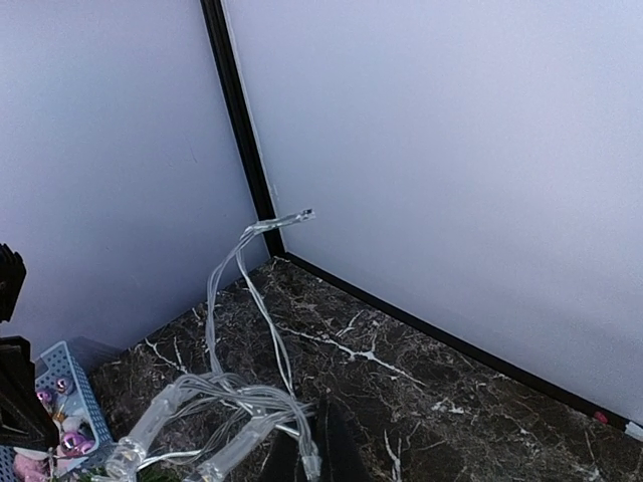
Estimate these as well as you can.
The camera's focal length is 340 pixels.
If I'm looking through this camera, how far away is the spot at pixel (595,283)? 29.4 centimeters
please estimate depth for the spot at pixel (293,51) 49.0 centimeters
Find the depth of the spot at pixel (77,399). 48.6 centimeters
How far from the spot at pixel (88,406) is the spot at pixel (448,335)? 58.3 centimeters
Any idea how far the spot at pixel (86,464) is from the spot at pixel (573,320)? 64.5 centimeters
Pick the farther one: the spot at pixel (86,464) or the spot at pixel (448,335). the spot at pixel (448,335)
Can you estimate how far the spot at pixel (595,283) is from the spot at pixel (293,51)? 52.9 centimeters
